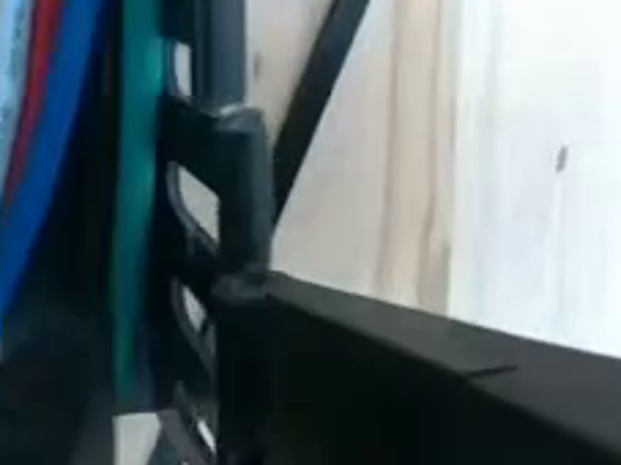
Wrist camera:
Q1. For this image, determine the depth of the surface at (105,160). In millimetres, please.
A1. 106

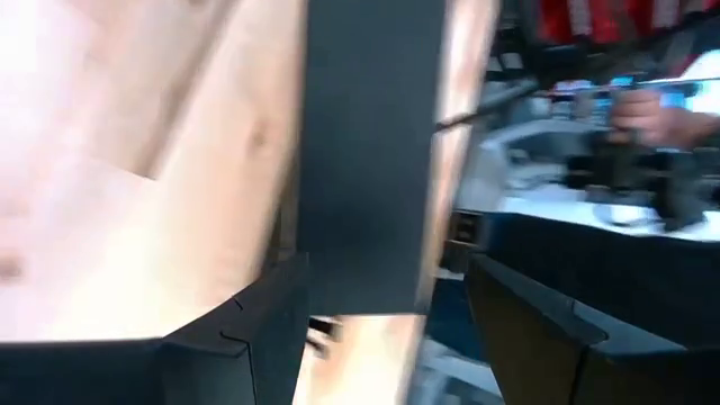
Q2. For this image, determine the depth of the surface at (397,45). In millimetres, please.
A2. 135

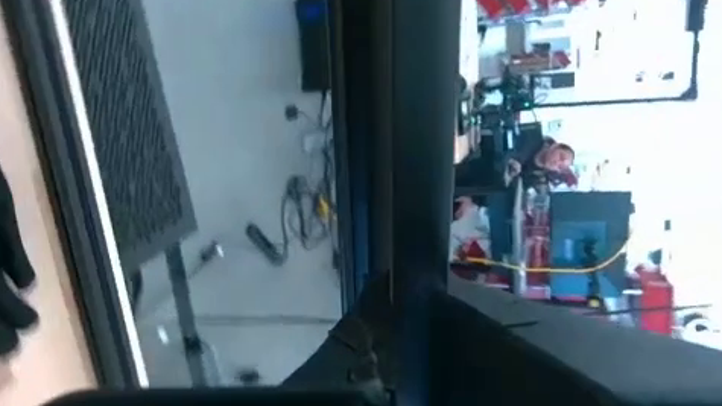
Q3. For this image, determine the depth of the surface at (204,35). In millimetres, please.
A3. 1769

